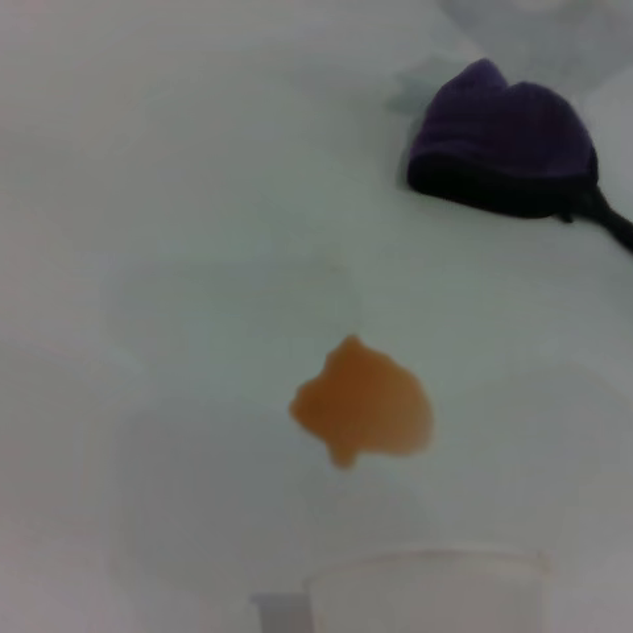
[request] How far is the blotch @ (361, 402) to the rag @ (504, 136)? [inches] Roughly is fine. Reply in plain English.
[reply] The direct distance between the blotch @ (361, 402) and the rag @ (504, 136) works out to 6 in.
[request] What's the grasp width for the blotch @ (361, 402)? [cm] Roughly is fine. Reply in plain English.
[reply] The breadth of the blotch @ (361, 402) is about 5 cm.
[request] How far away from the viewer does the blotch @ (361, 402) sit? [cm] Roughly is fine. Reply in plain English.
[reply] From the lens, the blotch @ (361, 402) is about 31 cm away.
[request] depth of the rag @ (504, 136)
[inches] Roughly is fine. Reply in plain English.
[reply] In this image, the depth of the rag @ (504, 136) is roughly 15 in.
